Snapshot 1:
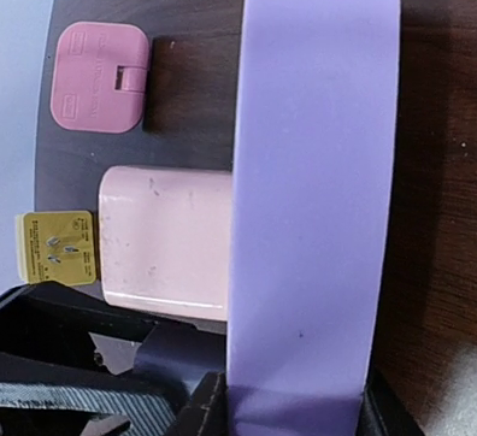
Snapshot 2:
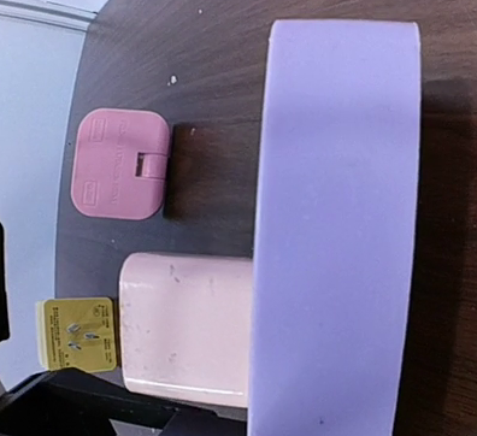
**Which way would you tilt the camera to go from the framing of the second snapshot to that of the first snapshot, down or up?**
down

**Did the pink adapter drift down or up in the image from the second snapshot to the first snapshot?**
up

